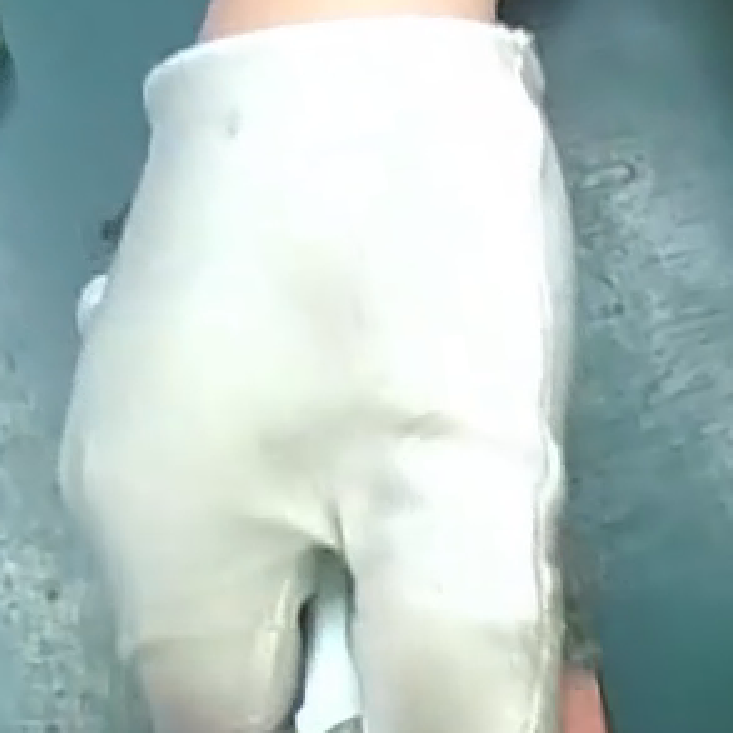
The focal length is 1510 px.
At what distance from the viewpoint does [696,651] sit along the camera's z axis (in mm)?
292

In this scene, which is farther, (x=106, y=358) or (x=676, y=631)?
(x=676, y=631)

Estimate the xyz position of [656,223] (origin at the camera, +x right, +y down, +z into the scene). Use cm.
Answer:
(5.8, -2.9, 31.0)

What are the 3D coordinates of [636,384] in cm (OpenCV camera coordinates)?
(5.2, 0.3, 30.1)

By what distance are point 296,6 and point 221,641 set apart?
0.308 feet

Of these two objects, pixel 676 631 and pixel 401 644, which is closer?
pixel 401 644

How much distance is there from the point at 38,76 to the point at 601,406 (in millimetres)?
133

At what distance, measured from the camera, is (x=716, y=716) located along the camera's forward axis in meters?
0.29

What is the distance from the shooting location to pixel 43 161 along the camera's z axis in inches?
11.96

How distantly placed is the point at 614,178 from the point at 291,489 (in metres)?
0.14

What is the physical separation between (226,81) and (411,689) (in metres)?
0.09

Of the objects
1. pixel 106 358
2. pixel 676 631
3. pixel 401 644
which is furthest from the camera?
pixel 676 631

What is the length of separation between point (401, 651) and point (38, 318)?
133mm

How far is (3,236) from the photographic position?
29.7 cm

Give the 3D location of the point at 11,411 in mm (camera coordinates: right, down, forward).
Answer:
(-67, 9, 283)

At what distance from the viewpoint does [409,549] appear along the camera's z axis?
18.9 centimetres

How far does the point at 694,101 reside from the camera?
0.32 m

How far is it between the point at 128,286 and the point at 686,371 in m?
0.13

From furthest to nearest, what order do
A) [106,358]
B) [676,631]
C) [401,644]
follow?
1. [676,631]
2. [106,358]
3. [401,644]

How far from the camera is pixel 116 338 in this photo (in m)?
0.21

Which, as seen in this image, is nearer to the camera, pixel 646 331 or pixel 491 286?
pixel 491 286

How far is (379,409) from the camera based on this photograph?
0.19 meters

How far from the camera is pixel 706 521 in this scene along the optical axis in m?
0.30
